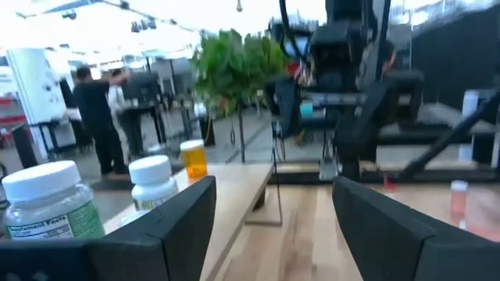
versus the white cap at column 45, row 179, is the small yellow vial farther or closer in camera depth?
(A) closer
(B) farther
B

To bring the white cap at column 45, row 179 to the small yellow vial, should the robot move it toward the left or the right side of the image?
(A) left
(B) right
B

